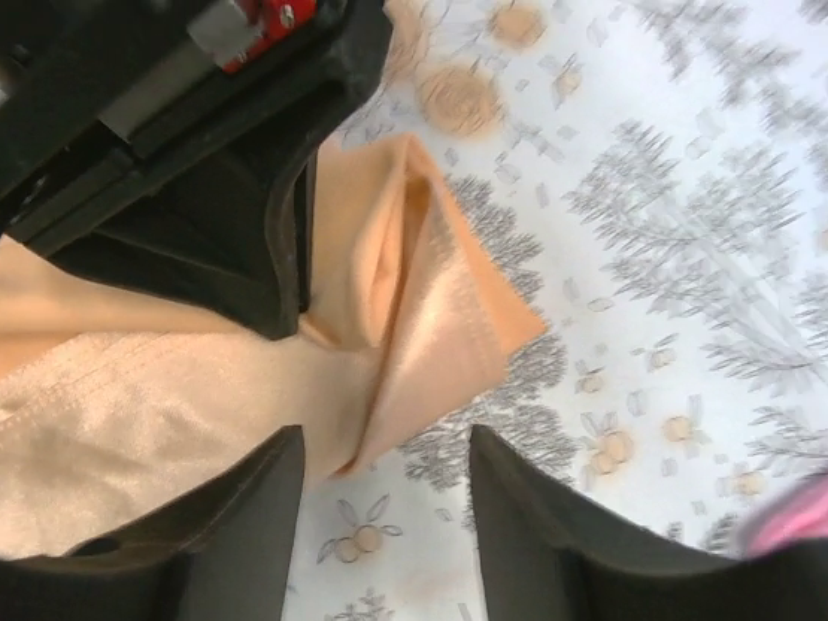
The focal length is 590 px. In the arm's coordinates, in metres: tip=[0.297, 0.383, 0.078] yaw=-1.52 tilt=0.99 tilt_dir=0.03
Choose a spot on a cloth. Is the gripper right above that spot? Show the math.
Cloth: pixel (82, 436)
Spot straight below the gripper: (382, 438)
Offset right in the picture ≈ -0.105 m
Offset up in the picture ≈ 0.000 m
Picture right, in the arm's axes = (cos(yaw), sin(yaw)) = (cos(-1.52), sin(-1.52)) = (0.051, -0.999)
Picture up, in the arm's axes = (-sin(yaw), cos(yaw)) = (0.999, 0.051)
Move = offset right · picture right + offset up · picture up = -0.105 · (0.051, -0.999) + 0.000 · (0.999, 0.051) = (-0.005, 0.105) m
Goal = tip + move = (0.297, 0.383) + (-0.005, 0.105) = (0.292, 0.488) m
Length of the move = √((-0.005)² + 0.105²) = 0.105 m
Lined up (within 0.02 m)? 0.105 ≥ 0.02, so no
